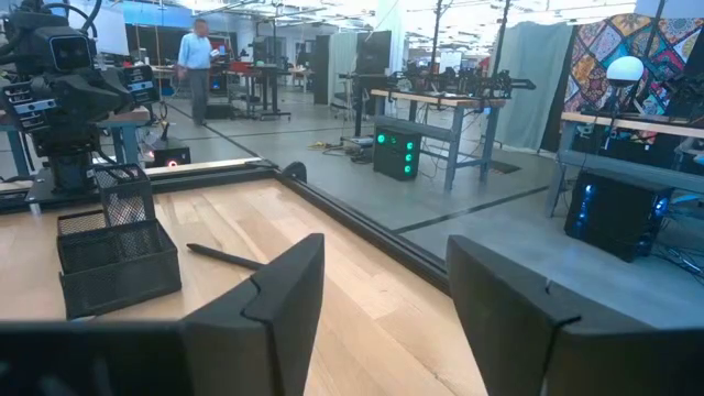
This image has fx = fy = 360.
Operator: Seen from the camera, which is farther off, point (395, 161) or point (607, 152)? Reply in plain English.
Robot: Between point (395, 161) and point (607, 152), the more distant from the lens is point (395, 161).
Operator: Seen from the camera, which is farther off, point (415, 180) or point (672, 286)? Reply in plain English.
Robot: Between point (415, 180) and point (672, 286), the more distant from the lens is point (415, 180).
Operator: Seen from the camera, which is farther off, point (562, 206) or point (649, 209)? Reply in plain English.
Robot: Between point (562, 206) and point (649, 209), the more distant from the lens is point (562, 206).
Operator: distance from point (318, 42) to point (395, 161)? Reply in plain English.
Robot: The real-world distance between point (318, 42) and point (395, 161) is approximately 7.1 feet.
Operator: How much distance separates the camera from point (318, 42)? Reply in plain English.
Robot: Point (318, 42) lies at roughly 14.9 feet from the camera.
Operator: what's the real distance point (607, 152) to point (562, 206)
Reply in plain English.
Robot: distance from point (607, 152) to point (562, 206) is roughly 2.2 feet
Operator: Please determine how far apart point (415, 180) and point (672, 286) are. Reply in plain English.
Robot: The distance separating point (415, 180) and point (672, 286) is roughly 6.5 feet.
